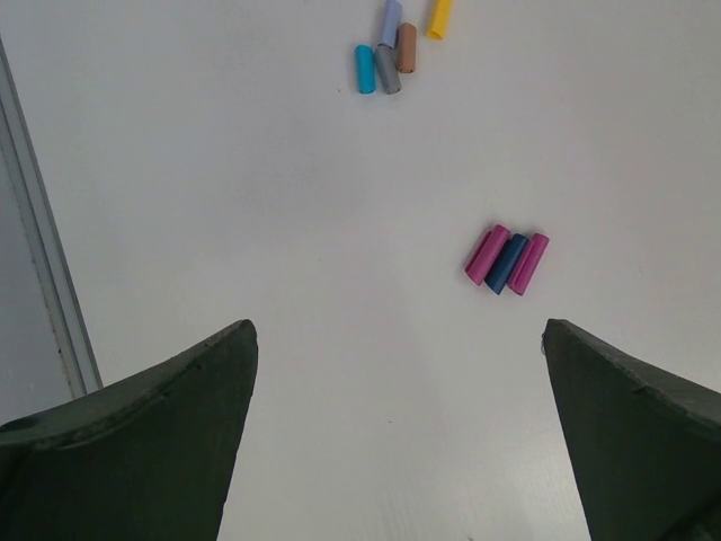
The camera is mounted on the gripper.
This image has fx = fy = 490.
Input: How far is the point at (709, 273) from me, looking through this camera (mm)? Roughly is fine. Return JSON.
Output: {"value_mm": 291}
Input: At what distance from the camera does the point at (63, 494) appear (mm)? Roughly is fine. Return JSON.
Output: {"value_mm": 69}
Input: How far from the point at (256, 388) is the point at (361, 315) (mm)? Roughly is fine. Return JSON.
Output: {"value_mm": 94}
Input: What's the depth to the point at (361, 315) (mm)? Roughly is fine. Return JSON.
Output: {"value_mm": 341}
